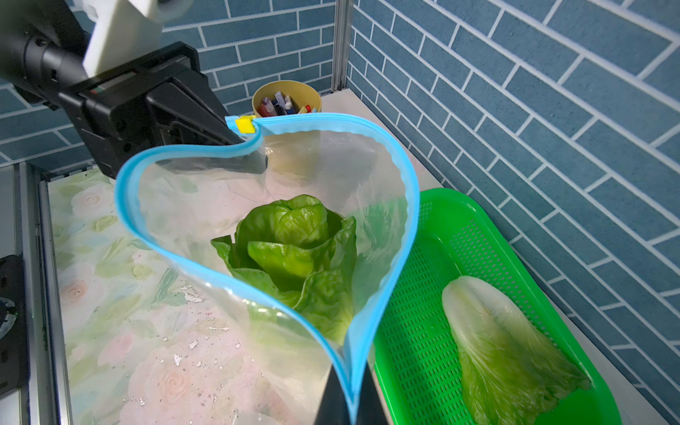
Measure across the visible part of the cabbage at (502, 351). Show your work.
Real span ~ 13.2 cm
Edge pixels: (462, 392), (531, 323)
Span in pixels = sqrt((531 - 462)**2 + (392 - 323)**2) = 98 px
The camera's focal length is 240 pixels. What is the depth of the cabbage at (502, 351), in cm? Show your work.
Depth = focal length * real span / span in pixels = 240 * 13.2 / 98 = 32.3 cm
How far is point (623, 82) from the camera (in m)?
0.285
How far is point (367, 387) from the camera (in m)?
0.071
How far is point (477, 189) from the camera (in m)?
0.506
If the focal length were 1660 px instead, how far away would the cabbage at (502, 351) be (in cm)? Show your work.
Depth = focal length * real span / span in pixels = 1660 * 13.2 / 98 = 223.6 cm
